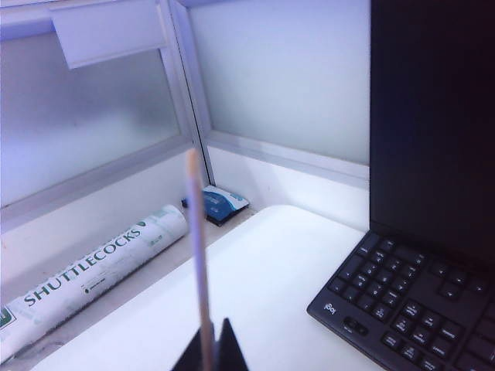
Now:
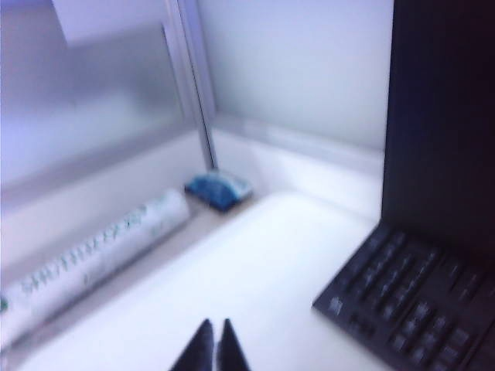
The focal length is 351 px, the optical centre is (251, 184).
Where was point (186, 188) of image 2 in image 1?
[184, 203]
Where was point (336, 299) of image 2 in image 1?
[329, 305]
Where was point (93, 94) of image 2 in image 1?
[94, 114]
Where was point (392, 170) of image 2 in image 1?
[378, 181]
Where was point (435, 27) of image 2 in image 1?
[411, 50]
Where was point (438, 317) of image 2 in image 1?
[426, 318]
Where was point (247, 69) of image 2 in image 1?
[242, 89]
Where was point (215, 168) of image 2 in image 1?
[211, 184]
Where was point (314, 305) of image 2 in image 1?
[308, 310]
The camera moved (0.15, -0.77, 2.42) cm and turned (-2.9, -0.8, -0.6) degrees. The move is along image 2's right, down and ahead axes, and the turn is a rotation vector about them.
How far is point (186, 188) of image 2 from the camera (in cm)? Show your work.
In image 1: (184, 203)
Lens distortion: small
Corrected for the turn = (184, 203) rotated by (2.9, 0.8, 0.6) degrees = (189, 185)
Shift in x = 189 - 186 = 3 px, too small to triangulate
Depth: about 77.4 cm
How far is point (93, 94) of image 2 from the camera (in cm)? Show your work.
In image 1: (94, 114)
Lens distortion: small
Corrected for the turn = (94, 114) rotated by (2.9, 0.8, 0.6) degrees = (99, 94)
Shift in x = 99 - 93 = 6 px, too small to triangulate
Depth: about 60.5 cm
